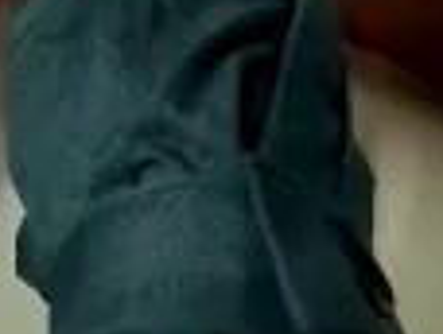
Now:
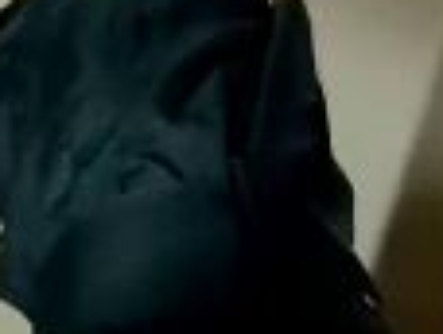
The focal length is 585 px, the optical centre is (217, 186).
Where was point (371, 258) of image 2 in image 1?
out of view
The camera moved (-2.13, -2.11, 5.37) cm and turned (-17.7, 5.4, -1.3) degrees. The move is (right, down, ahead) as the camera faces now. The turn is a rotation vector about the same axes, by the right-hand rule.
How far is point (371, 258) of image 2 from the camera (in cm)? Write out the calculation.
Match in image 1: out of view, so can't triangulate
Depth by eye ≈ 21.8 cm
